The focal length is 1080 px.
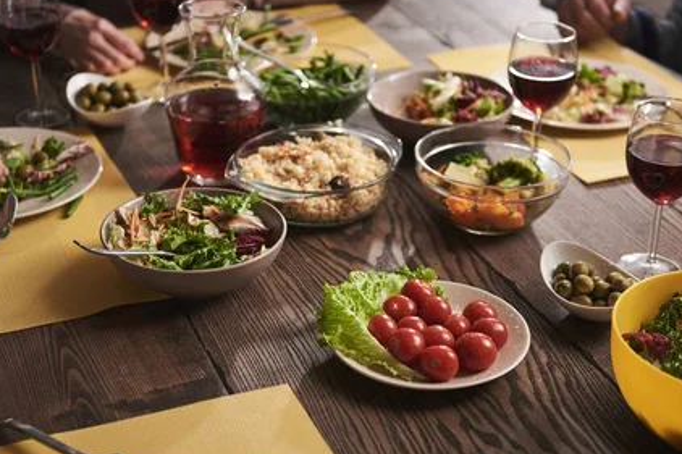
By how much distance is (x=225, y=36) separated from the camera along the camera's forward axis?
1921mm

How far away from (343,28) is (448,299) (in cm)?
120

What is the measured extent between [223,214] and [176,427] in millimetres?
421

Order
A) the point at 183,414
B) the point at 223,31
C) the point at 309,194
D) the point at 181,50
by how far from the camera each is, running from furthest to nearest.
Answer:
the point at 181,50 > the point at 223,31 > the point at 309,194 > the point at 183,414

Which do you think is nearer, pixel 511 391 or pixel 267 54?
pixel 511 391

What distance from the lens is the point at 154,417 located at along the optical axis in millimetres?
1220

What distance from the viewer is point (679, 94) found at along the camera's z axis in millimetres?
2144

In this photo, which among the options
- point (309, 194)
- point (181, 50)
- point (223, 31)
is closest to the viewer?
point (309, 194)

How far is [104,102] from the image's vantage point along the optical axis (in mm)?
2016

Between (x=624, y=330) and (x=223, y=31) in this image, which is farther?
(x=223, y=31)

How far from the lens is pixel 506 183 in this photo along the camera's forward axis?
1.66 meters

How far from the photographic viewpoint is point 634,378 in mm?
1142

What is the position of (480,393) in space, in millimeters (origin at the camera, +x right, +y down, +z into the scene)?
(165, 197, 1273)

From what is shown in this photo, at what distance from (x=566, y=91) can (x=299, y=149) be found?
1.48 ft

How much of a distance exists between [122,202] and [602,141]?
0.86 meters

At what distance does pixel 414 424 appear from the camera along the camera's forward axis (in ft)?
3.99

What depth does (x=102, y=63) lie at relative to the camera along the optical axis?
2.22 metres

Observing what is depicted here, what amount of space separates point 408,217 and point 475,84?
16.7 inches

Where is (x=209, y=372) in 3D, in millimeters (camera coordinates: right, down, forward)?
(-160, 177, 1310)

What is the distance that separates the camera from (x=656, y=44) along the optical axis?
2.58m

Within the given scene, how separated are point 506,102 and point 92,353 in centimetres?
95

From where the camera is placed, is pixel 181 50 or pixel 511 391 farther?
pixel 181 50

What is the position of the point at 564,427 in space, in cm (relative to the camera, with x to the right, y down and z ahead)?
(25, 23, 121)
